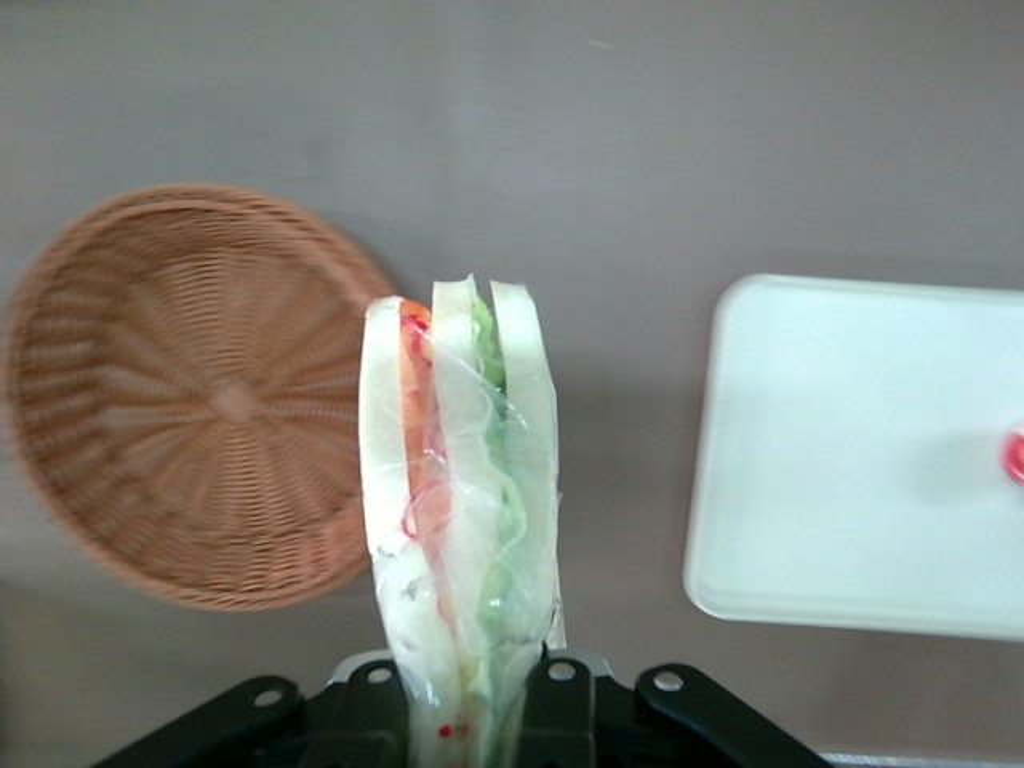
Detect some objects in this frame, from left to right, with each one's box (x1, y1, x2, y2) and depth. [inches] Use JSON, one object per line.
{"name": "brown wicker basket", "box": [6, 186, 392, 610], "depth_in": 17.8}
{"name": "white plastic tray", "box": [685, 275, 1024, 640], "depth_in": 18.4}

